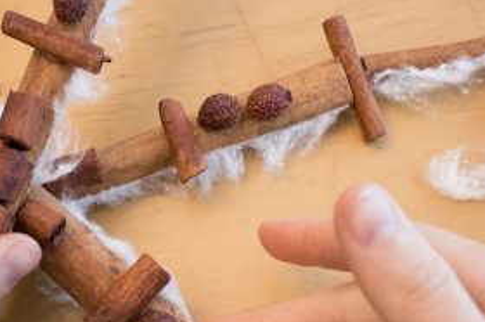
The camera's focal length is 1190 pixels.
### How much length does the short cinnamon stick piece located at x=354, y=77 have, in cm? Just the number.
4.2

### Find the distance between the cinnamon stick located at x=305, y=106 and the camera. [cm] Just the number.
38.9

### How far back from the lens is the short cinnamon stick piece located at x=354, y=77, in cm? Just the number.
39.0

